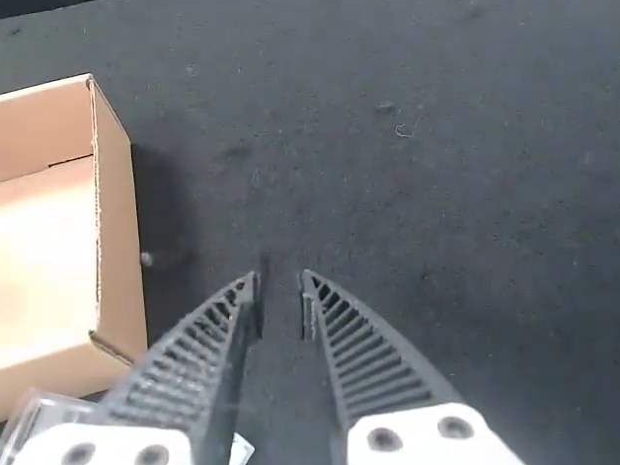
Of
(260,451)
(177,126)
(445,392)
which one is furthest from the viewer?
(177,126)

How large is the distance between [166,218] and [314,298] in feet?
0.46

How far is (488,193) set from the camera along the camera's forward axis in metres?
0.22

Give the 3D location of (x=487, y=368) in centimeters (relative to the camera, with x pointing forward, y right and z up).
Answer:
(18.1, 7.1, -5.5)

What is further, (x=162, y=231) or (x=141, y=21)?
(x=141, y=21)

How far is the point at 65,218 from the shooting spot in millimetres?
236

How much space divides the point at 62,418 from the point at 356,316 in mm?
127

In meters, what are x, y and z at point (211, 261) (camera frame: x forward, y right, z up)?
(0.219, -0.048, -0.014)

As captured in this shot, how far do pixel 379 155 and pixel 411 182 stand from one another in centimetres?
2.4

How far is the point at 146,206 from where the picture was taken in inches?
9.39

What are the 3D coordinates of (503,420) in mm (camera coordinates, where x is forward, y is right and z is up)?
(172, 73, -71)

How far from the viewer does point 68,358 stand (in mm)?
154

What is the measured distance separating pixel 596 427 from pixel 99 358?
183mm

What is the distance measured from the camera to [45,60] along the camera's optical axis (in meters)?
0.31

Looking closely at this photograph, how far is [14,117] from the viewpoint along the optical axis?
0.22m

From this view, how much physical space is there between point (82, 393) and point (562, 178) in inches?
9.31

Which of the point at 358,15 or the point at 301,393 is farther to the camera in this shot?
the point at 358,15

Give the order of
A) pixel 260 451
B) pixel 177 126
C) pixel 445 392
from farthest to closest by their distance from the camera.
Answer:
1. pixel 177 126
2. pixel 260 451
3. pixel 445 392

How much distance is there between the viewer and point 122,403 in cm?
8.6

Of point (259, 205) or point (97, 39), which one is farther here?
point (97, 39)

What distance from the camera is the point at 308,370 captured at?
188 millimetres

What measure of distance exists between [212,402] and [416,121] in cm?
20.4

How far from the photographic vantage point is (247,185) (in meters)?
0.24
